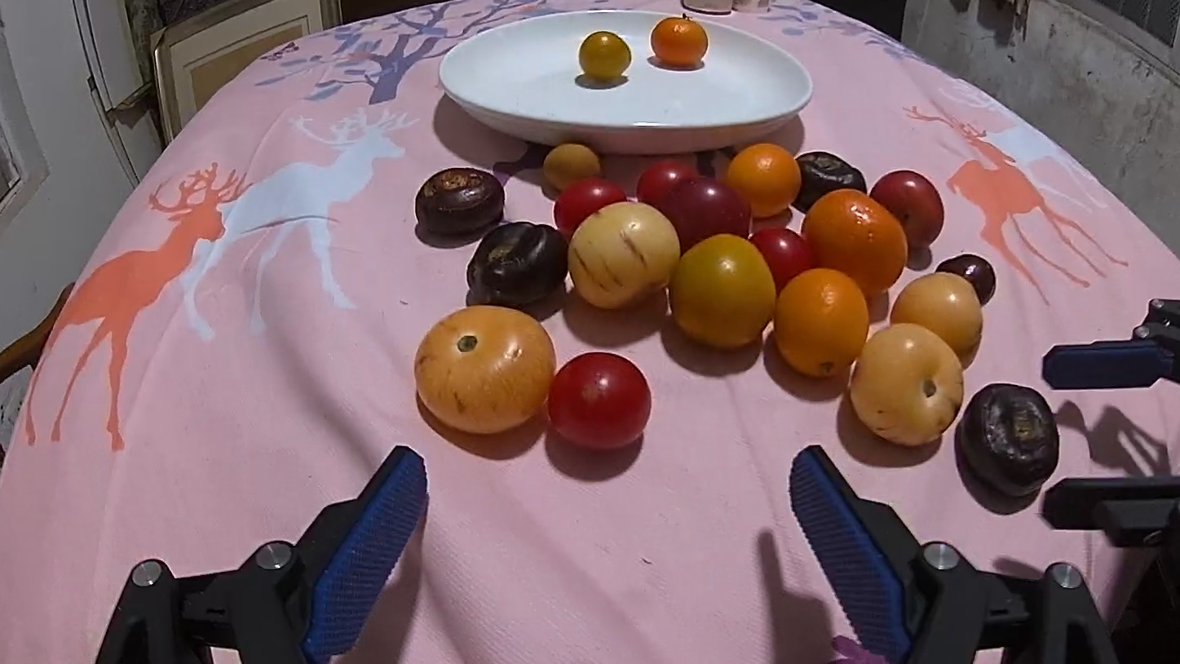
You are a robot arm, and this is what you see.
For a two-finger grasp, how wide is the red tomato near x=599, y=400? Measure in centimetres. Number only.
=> 2.9
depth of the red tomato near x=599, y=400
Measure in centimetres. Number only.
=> 13.3
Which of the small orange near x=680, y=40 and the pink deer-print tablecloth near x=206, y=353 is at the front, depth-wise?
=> pink deer-print tablecloth
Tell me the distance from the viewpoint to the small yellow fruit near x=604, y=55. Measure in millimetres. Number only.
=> 322
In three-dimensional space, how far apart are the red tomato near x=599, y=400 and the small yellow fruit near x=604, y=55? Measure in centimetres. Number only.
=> 28.2
